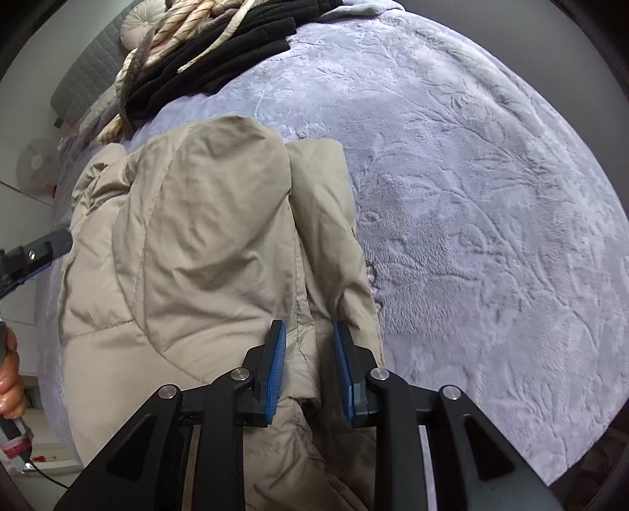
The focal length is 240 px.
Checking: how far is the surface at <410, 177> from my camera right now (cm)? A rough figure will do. about 15 cm
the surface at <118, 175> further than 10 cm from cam yes
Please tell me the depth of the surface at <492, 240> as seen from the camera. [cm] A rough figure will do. about 12 cm
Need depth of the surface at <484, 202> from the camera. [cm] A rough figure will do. about 12 cm
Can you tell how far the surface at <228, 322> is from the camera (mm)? about 121 mm
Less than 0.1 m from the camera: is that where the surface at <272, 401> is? yes
